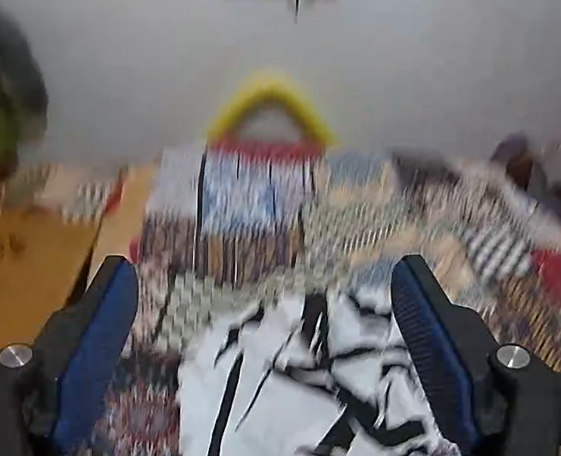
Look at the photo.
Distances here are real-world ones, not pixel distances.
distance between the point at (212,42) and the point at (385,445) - 147 centimeters.
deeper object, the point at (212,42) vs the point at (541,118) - The point at (541,118).
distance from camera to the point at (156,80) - 157 centimeters.
